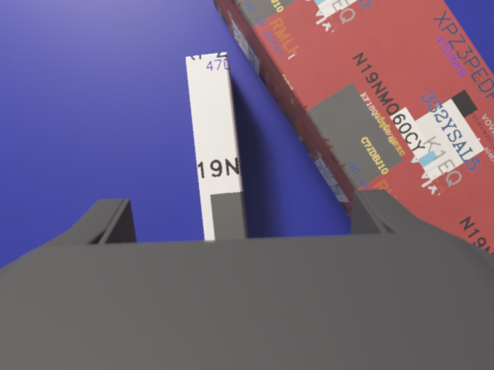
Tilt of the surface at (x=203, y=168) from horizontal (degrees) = 1
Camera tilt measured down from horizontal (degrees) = 88
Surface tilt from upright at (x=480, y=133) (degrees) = 90
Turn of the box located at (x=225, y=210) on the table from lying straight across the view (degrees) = 84
